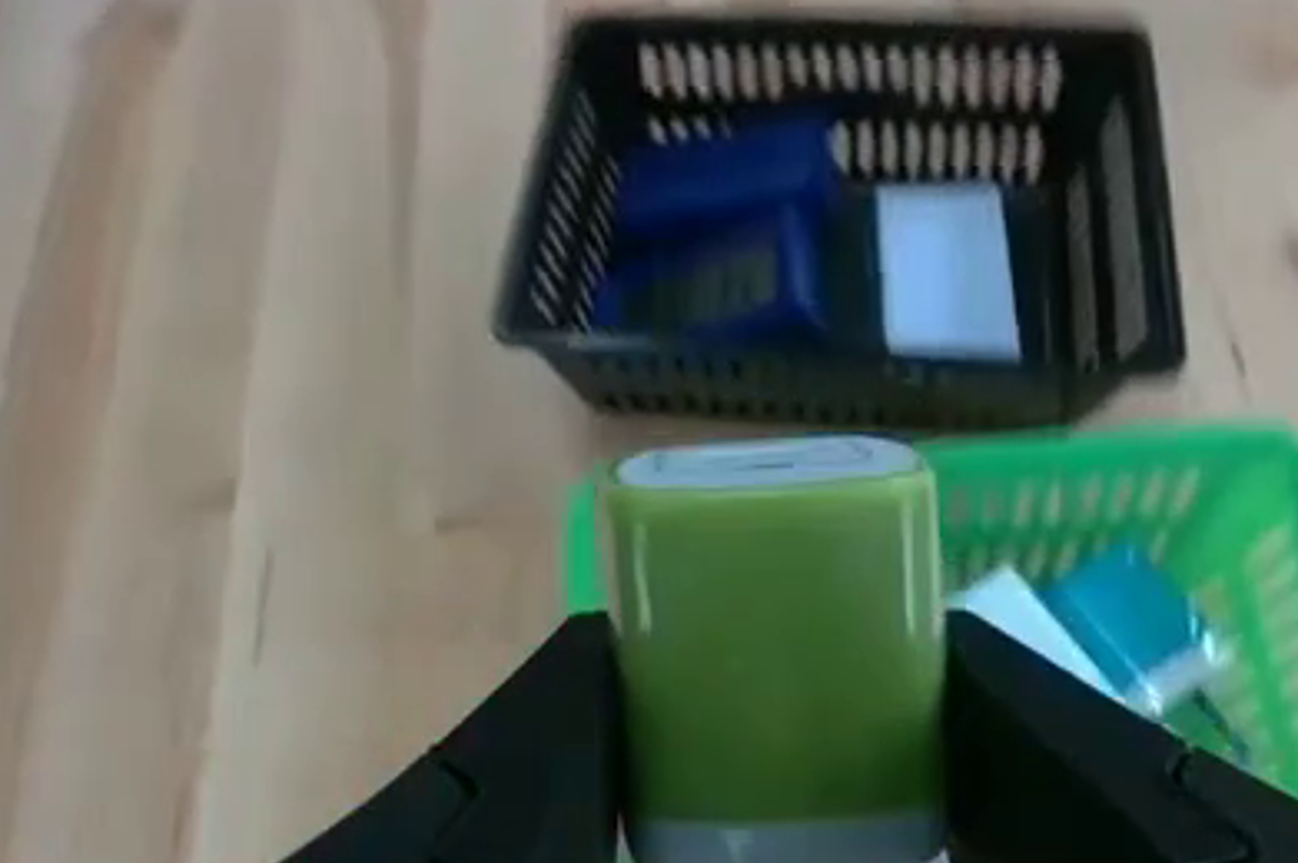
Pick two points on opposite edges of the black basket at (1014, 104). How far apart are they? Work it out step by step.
Actual size ~ 15.5 cm
Opposite edges: (518, 213), (1169, 230)
Size in pixels = sqrt((1169 - 518)**2 + (230 - 213)**2) = 651 px
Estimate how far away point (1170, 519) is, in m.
0.241
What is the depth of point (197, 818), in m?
0.259
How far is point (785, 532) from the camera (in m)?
0.086
